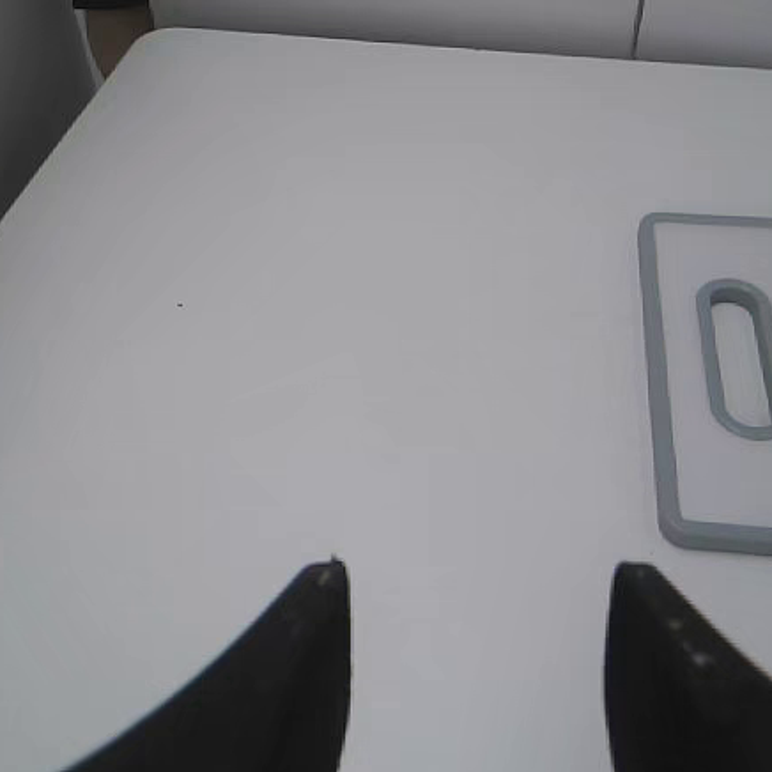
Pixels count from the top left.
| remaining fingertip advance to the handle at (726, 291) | 376 millimeters |
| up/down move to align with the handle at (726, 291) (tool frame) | 41 millimeters down |
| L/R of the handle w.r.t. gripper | right |
